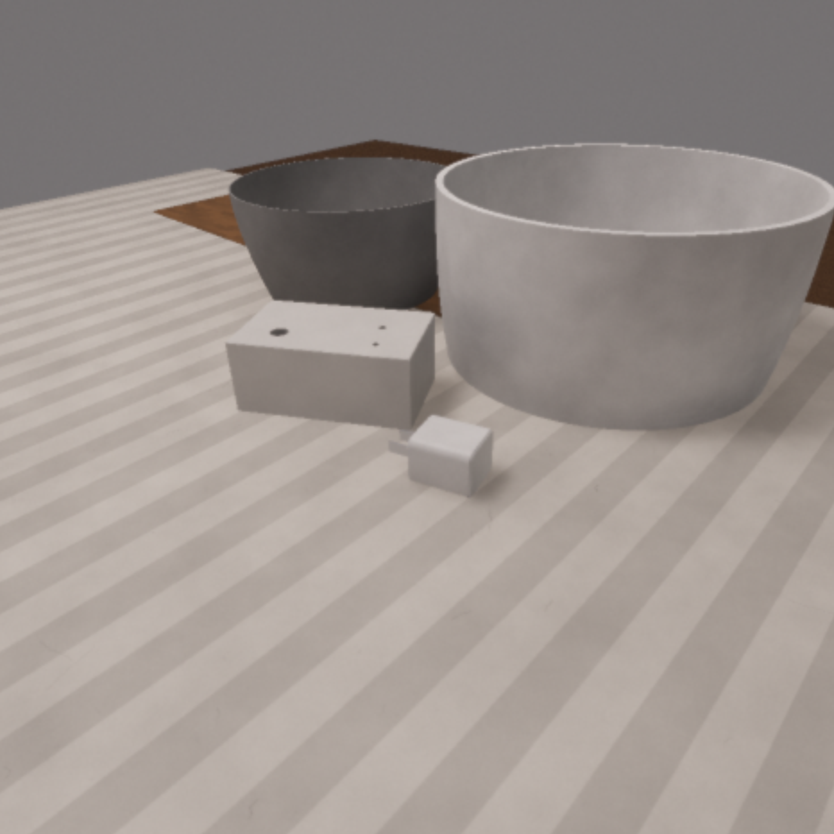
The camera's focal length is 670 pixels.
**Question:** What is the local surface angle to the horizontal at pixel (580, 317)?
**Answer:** roughly 88°

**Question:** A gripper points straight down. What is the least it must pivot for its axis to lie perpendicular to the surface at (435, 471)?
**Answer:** roughly 90°

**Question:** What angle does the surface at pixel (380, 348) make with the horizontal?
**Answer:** roughly 1°

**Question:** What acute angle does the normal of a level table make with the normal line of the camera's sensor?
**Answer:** roughly 59°

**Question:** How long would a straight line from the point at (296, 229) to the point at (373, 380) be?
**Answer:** roughly 163 mm

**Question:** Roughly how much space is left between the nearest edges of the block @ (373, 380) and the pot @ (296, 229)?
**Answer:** roughly 64 mm

